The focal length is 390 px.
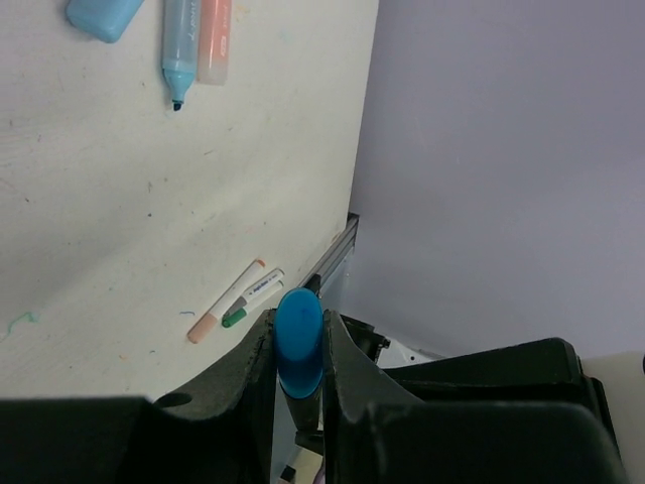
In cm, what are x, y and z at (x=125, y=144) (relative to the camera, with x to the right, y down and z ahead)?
(-12.3, -6.1, 23.6)

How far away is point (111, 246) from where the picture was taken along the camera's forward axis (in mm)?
250

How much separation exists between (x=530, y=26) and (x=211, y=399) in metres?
0.660

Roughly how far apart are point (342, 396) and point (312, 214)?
0.514 meters

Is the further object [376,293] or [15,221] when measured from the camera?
[376,293]

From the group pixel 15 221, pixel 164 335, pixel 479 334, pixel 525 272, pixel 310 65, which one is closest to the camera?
pixel 15 221

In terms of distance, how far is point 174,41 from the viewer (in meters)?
0.234

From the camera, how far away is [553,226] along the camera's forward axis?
2.203ft

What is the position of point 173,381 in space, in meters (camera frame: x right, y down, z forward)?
(-0.146, 0.128, 0.367)

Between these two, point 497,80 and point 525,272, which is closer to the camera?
point 497,80

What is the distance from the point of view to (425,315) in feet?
2.852

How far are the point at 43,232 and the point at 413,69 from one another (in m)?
0.587

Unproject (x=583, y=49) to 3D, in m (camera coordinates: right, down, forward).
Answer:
(0.352, -0.270, 0.538)

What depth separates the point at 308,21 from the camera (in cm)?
39.6

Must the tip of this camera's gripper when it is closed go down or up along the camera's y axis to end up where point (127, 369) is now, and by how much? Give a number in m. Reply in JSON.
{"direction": "down", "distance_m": 0.072}

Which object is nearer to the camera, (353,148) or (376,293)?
(353,148)

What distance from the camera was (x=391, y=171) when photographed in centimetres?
73.6

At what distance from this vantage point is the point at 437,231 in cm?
76.0

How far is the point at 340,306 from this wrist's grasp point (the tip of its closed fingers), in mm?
775

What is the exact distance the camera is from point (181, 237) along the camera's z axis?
0.314 metres

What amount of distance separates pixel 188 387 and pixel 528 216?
713 millimetres

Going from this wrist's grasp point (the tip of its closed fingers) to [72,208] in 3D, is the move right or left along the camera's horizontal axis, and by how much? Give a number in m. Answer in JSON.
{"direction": "left", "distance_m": 0.134}

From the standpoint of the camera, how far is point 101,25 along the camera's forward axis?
18.0cm

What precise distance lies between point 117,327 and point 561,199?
66.3 cm

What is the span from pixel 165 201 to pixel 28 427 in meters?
0.273

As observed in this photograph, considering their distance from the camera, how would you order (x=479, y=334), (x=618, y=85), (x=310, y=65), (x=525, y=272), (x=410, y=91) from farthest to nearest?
(x=479, y=334) → (x=525, y=272) → (x=410, y=91) → (x=618, y=85) → (x=310, y=65)

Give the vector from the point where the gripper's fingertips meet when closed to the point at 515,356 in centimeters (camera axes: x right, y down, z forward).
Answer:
(9.8, 2.9, 4.0)
